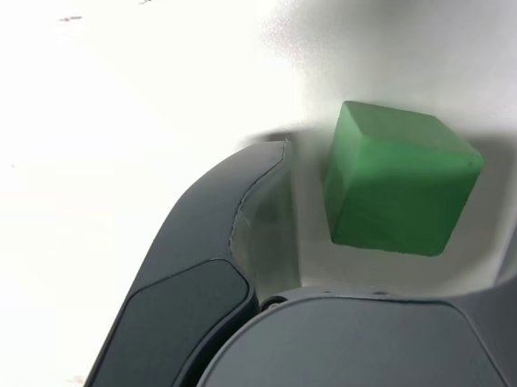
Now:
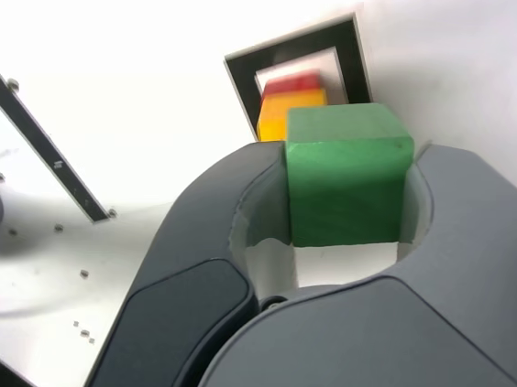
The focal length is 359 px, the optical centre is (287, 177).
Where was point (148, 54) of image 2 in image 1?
out of view
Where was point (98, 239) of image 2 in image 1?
out of view
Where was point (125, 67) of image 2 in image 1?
out of view
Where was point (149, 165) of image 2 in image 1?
out of view
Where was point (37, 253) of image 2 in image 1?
out of view
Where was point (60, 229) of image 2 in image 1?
out of view
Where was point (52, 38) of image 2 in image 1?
out of view
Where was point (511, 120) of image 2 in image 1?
out of view
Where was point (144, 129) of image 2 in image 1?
out of view
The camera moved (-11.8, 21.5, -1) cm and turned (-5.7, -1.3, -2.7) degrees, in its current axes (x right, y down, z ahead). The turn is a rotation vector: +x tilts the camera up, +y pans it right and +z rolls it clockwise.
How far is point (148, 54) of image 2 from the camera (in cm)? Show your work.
Same point in image 1: out of view, so can't triangulate
Estimated depth: about 26.3 cm
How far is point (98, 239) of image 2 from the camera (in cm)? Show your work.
Same point in image 1: out of view, so can't triangulate
Estimated depth: about 36.7 cm
